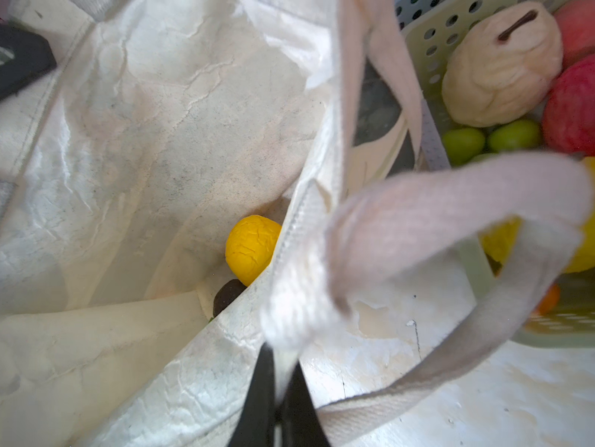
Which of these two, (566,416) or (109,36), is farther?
(566,416)

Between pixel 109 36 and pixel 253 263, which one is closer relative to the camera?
pixel 109 36

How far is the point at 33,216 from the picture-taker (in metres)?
0.141

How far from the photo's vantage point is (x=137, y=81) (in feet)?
0.459

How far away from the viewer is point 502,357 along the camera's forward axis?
0.197 metres

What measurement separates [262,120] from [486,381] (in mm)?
241

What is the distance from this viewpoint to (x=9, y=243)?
139 millimetres

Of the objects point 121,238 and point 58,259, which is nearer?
point 58,259

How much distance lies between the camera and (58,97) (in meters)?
0.124

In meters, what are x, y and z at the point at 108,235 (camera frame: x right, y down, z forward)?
(-0.149, 0.009, 0.185)

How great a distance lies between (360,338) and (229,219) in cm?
16.1

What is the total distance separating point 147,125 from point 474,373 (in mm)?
289

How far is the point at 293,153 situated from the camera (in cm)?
19.8

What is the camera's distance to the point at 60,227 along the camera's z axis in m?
0.155

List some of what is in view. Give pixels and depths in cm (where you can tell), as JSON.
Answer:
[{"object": "yellow-orange fruit", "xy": [251, 248], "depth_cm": 22.4}, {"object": "pale green basket", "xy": [429, 47]}, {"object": "strap", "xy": [452, 194]}]

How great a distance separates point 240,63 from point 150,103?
64 mm

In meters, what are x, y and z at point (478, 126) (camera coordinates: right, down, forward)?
(0.140, -0.071, 0.205)

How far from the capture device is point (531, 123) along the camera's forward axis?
190 mm
